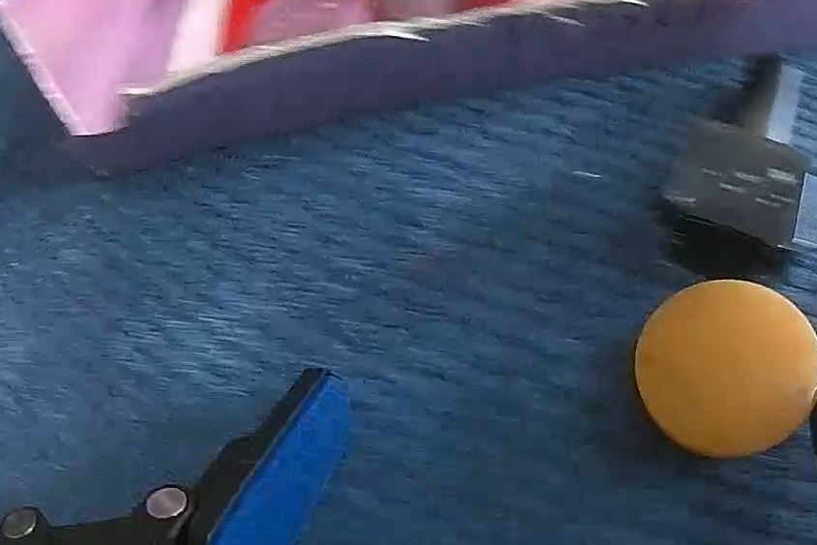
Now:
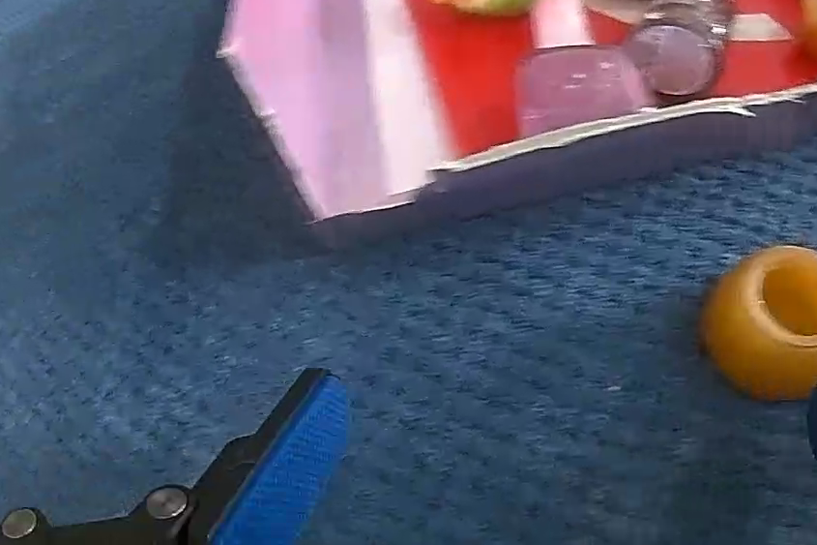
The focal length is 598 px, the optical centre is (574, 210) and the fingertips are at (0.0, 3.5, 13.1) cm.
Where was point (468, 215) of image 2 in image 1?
[212, 146]
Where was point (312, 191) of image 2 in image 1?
[73, 119]
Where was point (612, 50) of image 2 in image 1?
out of view
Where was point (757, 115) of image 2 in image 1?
[433, 41]
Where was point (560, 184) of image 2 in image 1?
[265, 115]
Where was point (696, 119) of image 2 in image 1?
[358, 42]
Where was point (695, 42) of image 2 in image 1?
out of view
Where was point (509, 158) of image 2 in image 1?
[186, 83]
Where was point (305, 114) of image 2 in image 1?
[95, 60]
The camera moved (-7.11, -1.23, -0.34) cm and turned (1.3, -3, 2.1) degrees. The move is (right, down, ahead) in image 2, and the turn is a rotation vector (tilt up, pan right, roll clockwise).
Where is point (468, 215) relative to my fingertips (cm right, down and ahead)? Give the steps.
In image 1: (212, 146)
Lens distortion: too large to triangulate
Estimated depth ≈ 14.8 cm
Right of the camera = (x - centre x) * depth / focal length = (468 - 574) * 14.8 / 598 = -2.6 cm
Down from the camera = (y - centre y) * depth / focal length = (215 - 210) * 14.8 / 598 = 0.1 cm
Offset = (right, down, depth) - fingertips = (-2.6, 0.1, 14.8) - (0.0, 3.5, 13.1) = (-2.6, -3.4, 1.7) cm
Would closing now pinch that exact spot? no
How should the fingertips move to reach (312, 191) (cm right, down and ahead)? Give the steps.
In image 1: (73, 119)
Lens distortion: too large to triangulate
Estimated depth ≈ 13.3 cm
Right of the camera ≈ -6.2 cm
Down from the camera ≈ -0.5 cm
Offset = (right, down, depth) - fingertips = (-6.2, -0.5, 13.3) - (0.0, 3.5, 13.1) = (-6.2, -4.0, 0.2) cm
Would closing now pinch that exact spot? no
